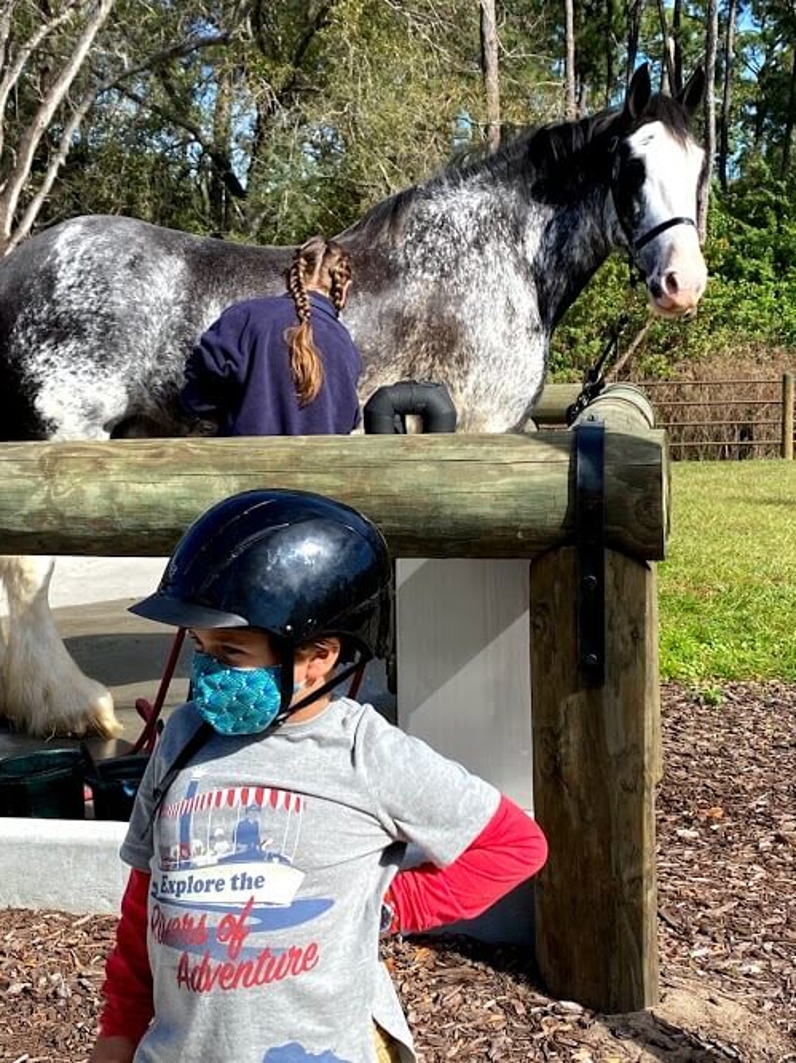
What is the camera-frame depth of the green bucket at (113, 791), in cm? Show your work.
Opposite edges: (120, 754), (120, 821)
Actual size across the line of sight ≈ 18.1 cm
Size in pixels = 821 - 754 = 67 px
Focal length ≈ 1340 px
Distance = focal length × actual size / size in pixels = 1340 × 18.1 / 67 = 362.0 cm
